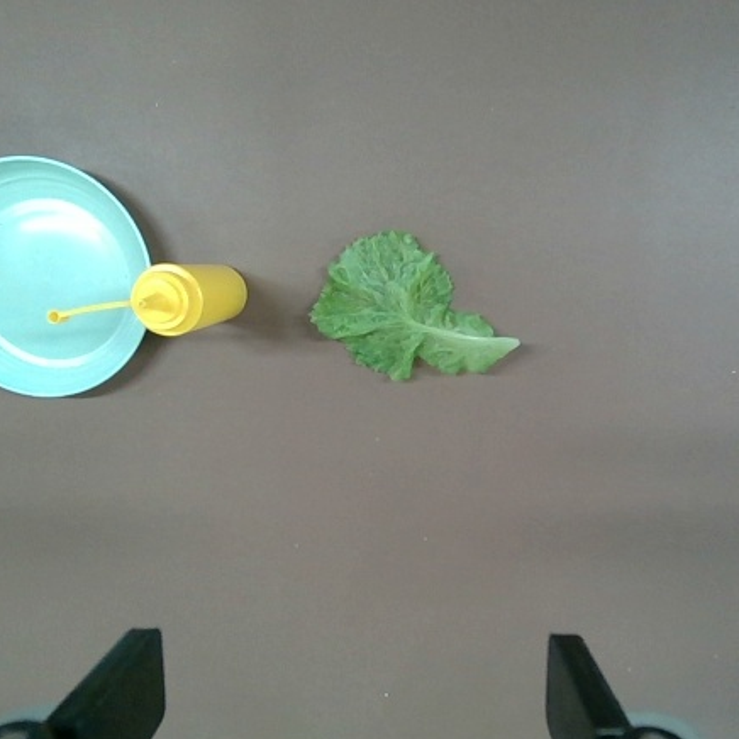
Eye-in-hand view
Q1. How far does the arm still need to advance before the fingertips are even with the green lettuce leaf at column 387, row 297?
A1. 40.7 centimeters

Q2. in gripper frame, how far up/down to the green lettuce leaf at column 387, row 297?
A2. up by 10.8 centimeters

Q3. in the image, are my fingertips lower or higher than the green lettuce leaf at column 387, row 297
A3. lower

